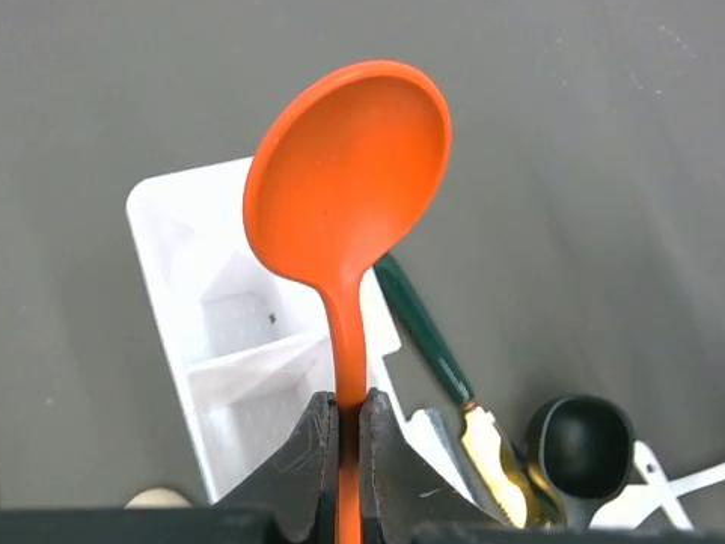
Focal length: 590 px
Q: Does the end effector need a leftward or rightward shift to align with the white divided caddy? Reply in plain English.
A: Confirmed: left.
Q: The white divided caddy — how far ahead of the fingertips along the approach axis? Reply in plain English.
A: The white divided caddy: 8.5cm.
